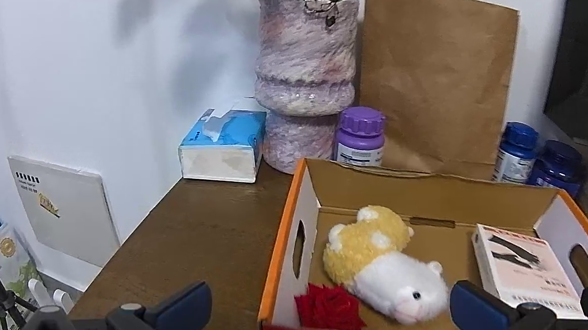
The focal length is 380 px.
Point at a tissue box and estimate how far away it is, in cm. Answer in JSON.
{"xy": [224, 151], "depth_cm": 46.0}
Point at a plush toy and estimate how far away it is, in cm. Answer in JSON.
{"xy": [385, 264], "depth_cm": 30.7}
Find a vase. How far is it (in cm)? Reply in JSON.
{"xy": [304, 78], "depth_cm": 42.2}
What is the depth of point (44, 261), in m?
1.013
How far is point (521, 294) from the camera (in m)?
0.285
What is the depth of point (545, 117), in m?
0.511
